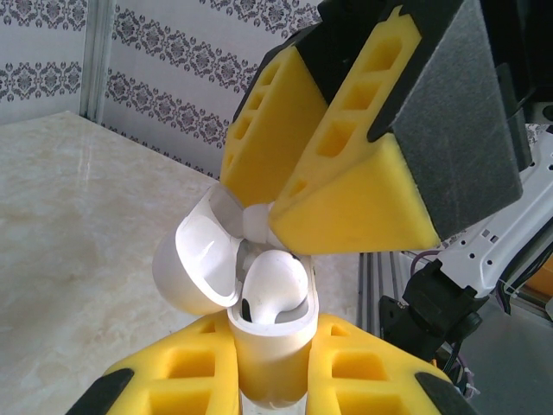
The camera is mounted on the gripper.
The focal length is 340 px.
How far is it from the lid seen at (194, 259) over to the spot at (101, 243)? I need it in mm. 437 mm
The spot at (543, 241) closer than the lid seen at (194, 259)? no
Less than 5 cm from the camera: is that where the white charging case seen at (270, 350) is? no
